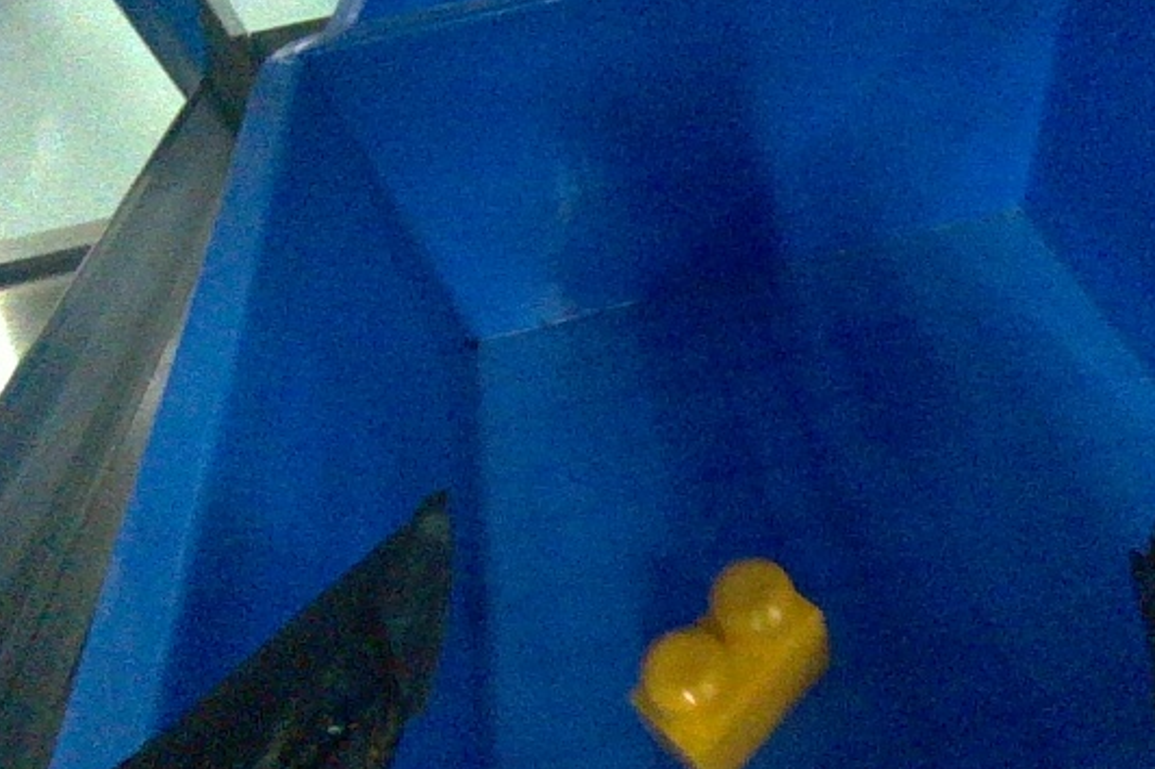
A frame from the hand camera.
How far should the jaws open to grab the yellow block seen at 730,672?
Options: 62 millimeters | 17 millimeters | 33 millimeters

62 millimeters

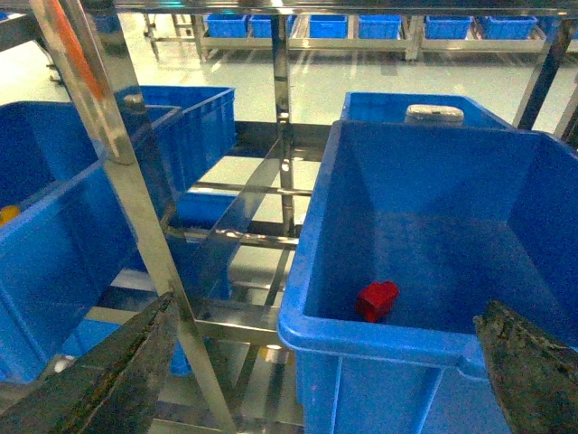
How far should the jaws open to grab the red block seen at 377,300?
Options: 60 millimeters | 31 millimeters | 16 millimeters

60 millimeters

